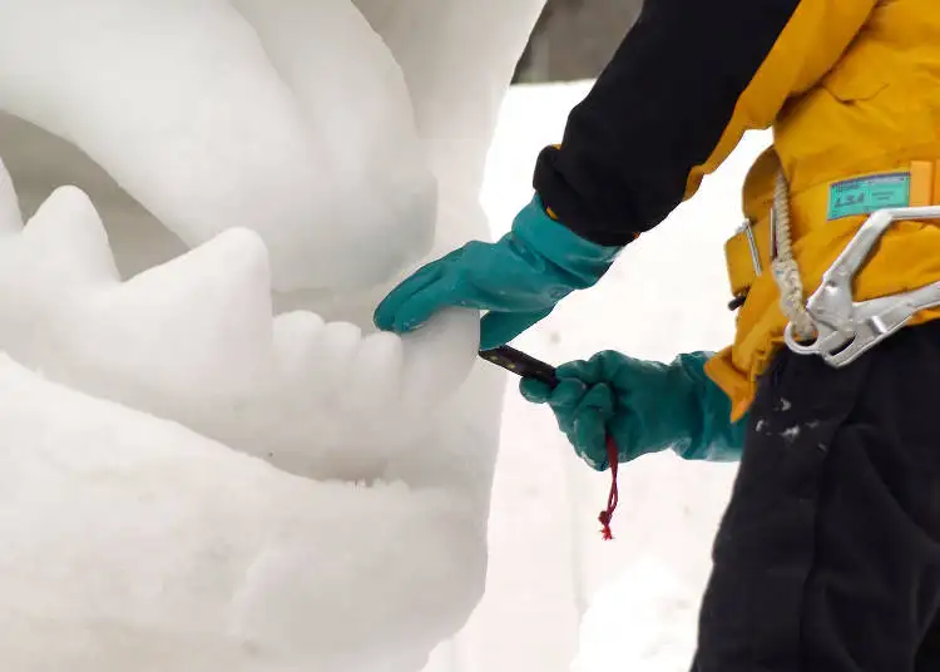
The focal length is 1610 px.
> Which object lies further away from the lens, the teal rubber glove at 501,278 or the red cord tassel at 613,489?
the red cord tassel
> What's the real length of the red cord tassel at 613,489, longest dimension?
around 11 cm
> Tell me how wide the beige cord loop at 787,265 is.
around 2 cm
